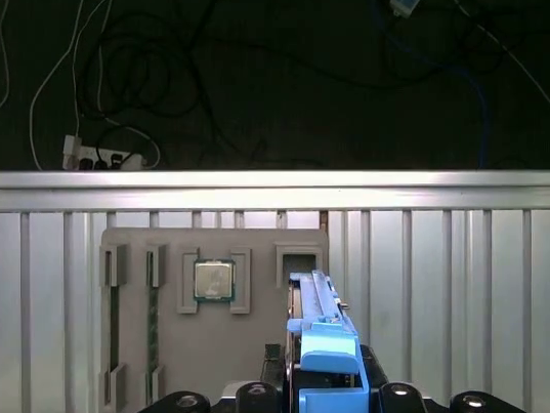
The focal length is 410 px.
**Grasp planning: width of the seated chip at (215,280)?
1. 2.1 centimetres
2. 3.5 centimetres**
2

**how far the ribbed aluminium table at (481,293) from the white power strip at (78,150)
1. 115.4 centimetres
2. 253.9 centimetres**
1

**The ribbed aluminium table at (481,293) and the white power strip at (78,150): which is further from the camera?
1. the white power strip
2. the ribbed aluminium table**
1

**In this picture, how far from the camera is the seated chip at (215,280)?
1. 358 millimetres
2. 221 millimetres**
1

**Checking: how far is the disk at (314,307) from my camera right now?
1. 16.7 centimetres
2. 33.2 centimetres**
1

